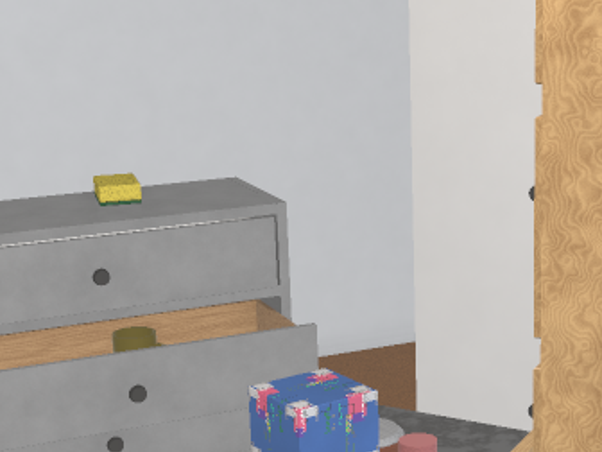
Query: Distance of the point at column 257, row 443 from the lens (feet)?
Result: 3.6 feet or so.
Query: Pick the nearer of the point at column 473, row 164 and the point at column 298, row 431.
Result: Pretty sure it's the point at column 298, row 431.
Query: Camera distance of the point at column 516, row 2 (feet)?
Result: It's about 5.0 feet away.
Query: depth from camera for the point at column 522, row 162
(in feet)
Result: Maybe 5.1 feet.
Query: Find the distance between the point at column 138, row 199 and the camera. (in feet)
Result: Roughly 8.3 feet.
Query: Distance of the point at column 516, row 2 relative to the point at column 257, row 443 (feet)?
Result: About 2.1 feet.
